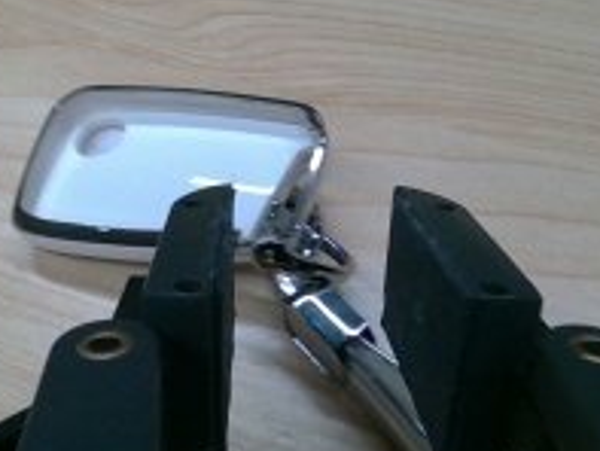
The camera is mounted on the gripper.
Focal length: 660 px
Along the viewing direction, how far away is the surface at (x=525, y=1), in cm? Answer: Around 20.3 centimetres.
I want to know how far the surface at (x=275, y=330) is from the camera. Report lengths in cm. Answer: The camera is 13.6 centimetres from the surface at (x=275, y=330).
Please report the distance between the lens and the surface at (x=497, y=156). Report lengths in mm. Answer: Estimated at 170 millimetres.
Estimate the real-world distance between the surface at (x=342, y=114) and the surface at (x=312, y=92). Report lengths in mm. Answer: It comes to 11 millimetres.
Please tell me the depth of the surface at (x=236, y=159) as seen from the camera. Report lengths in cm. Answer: 14.7 centimetres from the camera.
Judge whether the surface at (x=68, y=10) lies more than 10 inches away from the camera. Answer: no
